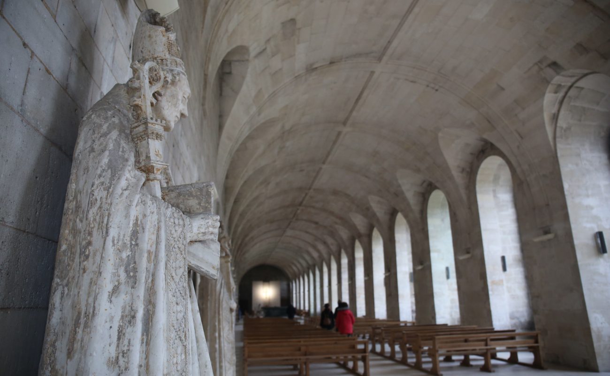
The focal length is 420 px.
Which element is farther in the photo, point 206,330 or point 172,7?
point 206,330

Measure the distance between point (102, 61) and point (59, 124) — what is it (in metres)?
0.64

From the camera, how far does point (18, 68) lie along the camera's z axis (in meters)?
1.39

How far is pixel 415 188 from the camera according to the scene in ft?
51.8

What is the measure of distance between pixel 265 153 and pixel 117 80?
1061cm

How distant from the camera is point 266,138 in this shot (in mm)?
11672

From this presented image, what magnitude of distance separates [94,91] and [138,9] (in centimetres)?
109

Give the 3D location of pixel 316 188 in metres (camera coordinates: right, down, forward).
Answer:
(0.52, 0.03, 19.94)

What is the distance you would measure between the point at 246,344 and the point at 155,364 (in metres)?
6.74

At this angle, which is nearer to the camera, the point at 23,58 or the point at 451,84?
the point at 23,58

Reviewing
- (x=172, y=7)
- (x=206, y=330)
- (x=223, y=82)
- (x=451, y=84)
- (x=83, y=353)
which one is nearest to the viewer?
(x=83, y=353)

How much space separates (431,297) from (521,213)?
17.9 feet

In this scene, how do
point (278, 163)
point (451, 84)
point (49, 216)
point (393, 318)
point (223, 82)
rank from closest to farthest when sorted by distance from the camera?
point (49, 216) → point (223, 82) → point (451, 84) → point (278, 163) → point (393, 318)

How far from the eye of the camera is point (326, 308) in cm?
1357

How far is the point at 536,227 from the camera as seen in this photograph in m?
10.1

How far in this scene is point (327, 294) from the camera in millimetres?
32062

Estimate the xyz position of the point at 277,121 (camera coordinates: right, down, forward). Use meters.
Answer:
(-0.74, -1.78, 11.32)

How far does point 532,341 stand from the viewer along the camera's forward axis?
875cm

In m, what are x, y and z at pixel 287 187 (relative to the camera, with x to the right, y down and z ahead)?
(-0.80, -0.03, 19.08)

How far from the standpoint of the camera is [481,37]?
8.78m

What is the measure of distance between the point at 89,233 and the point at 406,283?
704 inches

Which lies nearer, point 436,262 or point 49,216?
point 49,216

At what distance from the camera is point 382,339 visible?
37.3 feet
